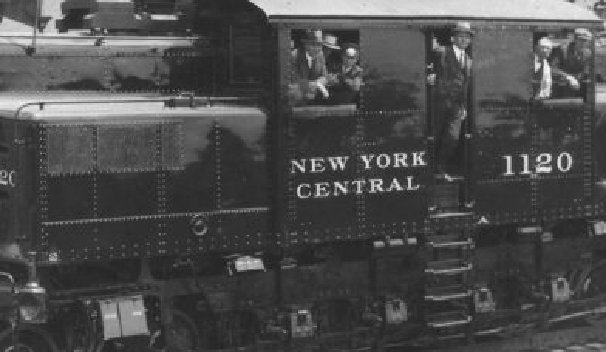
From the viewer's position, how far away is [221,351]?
11.1 meters

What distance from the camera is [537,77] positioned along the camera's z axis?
41.8ft

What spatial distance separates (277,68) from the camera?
10.8 meters

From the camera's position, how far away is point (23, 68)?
410 inches

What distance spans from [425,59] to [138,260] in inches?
131

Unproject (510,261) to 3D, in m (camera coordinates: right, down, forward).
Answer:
(2.11, 0.87, 13.07)

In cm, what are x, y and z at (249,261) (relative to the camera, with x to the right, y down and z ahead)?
(-46, 74, 1113)

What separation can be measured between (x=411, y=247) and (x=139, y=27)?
3260 mm

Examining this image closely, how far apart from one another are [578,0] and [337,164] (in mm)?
4865

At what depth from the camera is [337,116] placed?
11.3m

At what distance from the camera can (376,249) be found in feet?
39.0

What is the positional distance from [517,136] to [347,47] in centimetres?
217

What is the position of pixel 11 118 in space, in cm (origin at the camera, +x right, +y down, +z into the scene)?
(-223, -44, 986)

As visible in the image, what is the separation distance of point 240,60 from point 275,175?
3.65ft

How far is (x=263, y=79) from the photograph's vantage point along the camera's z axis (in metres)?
11.1

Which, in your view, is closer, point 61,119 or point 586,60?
point 61,119

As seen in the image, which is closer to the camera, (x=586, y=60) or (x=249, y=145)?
(x=249, y=145)

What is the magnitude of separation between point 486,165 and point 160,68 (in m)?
3.31

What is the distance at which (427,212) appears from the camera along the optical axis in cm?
1196

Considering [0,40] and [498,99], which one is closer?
[0,40]

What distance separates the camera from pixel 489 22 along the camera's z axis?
481 inches
